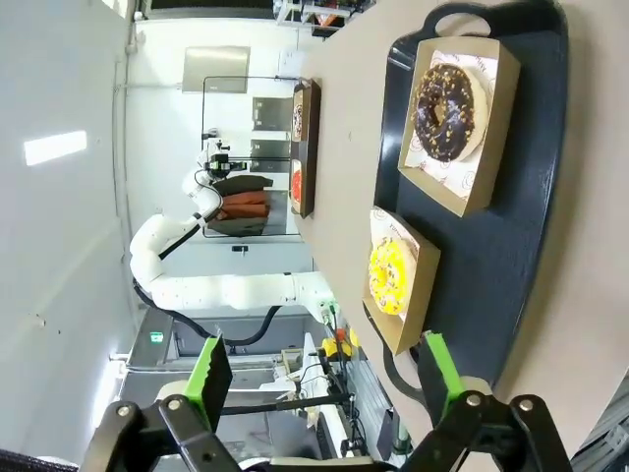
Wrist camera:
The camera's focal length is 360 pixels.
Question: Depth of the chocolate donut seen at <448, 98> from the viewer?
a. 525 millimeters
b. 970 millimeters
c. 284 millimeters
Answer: c. 284 millimeters

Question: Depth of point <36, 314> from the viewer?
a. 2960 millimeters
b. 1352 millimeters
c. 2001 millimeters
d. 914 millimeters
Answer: c. 2001 millimeters

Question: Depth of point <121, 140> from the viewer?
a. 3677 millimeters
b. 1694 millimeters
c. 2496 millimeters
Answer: a. 3677 millimeters

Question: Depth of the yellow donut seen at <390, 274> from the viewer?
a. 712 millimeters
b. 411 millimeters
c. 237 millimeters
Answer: b. 411 millimeters

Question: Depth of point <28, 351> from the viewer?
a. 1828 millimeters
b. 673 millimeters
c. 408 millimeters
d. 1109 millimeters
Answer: a. 1828 millimeters

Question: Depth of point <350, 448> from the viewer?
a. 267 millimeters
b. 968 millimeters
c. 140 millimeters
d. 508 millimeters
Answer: b. 968 millimeters

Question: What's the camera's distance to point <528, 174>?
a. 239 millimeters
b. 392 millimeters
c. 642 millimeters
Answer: a. 239 millimeters

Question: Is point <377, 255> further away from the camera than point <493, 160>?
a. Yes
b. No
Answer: a. Yes

